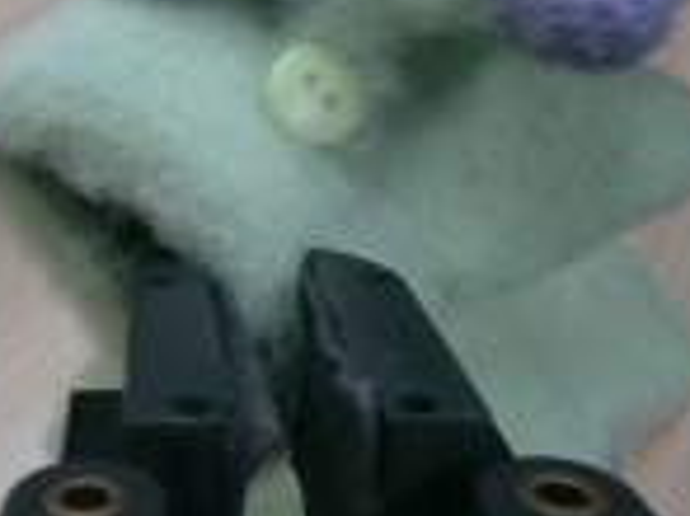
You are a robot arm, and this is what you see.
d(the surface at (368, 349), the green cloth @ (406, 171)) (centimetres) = 4
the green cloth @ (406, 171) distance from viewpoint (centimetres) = 11
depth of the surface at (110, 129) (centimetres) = 10
